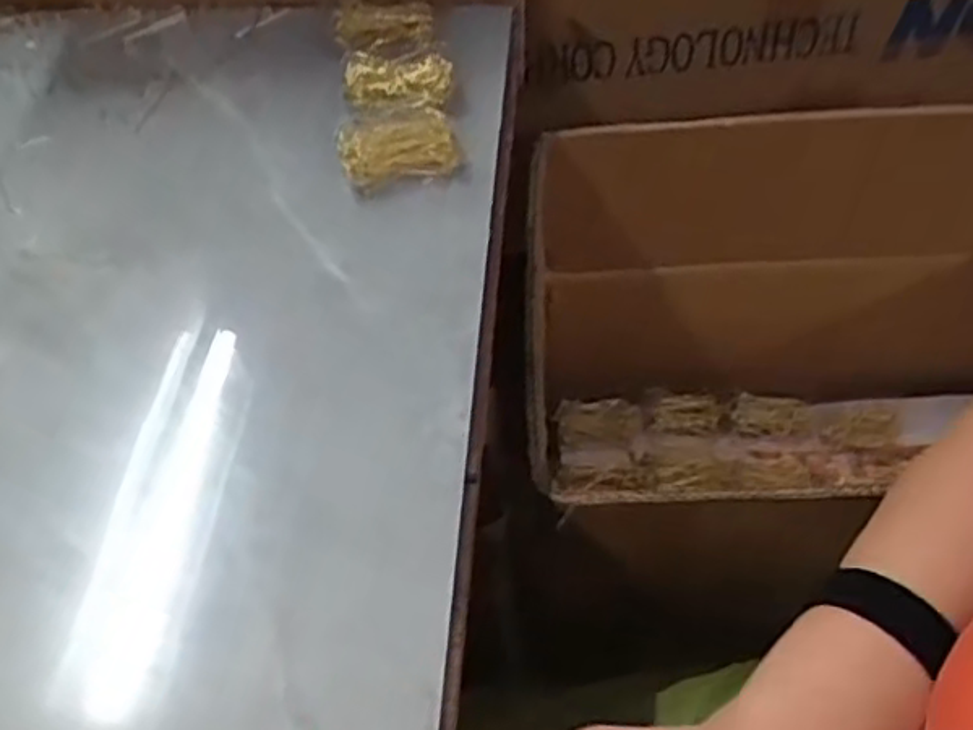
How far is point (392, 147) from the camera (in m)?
0.58
